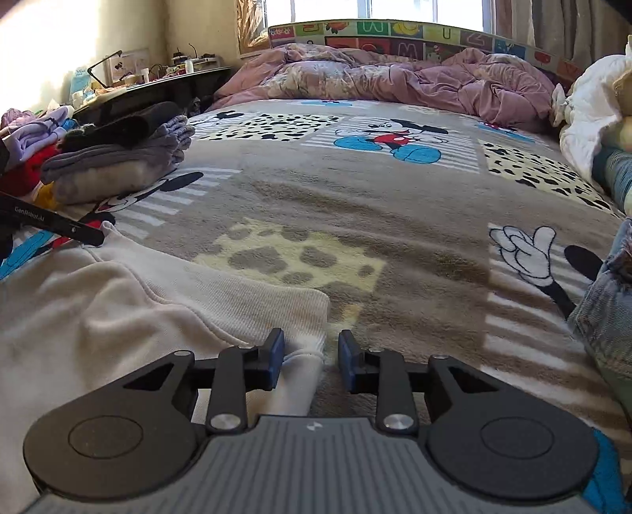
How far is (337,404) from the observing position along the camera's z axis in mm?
124

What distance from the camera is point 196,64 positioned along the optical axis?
1.408 meters

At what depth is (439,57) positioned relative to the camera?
1.072 m

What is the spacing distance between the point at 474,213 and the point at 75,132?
63.3 centimetres

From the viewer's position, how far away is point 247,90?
4.017 ft

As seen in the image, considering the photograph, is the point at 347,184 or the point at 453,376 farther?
the point at 347,184

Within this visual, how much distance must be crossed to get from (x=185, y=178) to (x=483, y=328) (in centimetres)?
40.0

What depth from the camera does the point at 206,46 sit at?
1511mm

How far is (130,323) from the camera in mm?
133

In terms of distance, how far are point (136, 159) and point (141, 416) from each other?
0.421m

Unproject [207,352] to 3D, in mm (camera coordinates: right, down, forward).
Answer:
(-51, 41, 133)

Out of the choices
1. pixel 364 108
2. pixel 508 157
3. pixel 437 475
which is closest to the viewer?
pixel 437 475

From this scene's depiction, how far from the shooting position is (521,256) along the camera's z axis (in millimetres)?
219

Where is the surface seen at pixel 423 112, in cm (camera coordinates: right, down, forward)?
(36.7, -51.2, 82.7)

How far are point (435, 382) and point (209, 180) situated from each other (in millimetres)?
364

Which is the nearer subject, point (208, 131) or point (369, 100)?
point (208, 131)

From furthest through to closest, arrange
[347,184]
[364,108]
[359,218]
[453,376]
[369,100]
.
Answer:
[369,100], [364,108], [347,184], [359,218], [453,376]

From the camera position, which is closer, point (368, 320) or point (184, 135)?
point (368, 320)

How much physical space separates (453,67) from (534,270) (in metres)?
1.246

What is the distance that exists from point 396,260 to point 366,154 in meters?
0.265

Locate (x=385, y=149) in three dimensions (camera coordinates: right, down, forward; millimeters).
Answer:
(122, -197, 453)

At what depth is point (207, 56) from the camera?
4.923 feet

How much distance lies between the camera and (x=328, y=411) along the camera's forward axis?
12.1 cm
